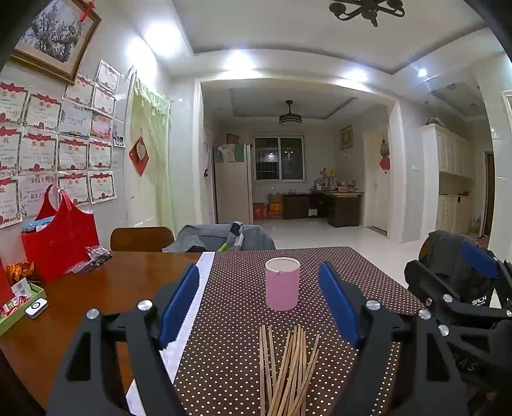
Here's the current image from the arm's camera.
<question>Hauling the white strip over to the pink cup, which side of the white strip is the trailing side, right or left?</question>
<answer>Left</answer>
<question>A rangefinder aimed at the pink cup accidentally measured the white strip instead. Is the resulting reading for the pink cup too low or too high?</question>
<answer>Too low</answer>
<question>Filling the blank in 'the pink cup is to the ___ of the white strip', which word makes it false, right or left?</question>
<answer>Left</answer>
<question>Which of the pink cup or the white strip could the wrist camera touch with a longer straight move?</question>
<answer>The pink cup</answer>
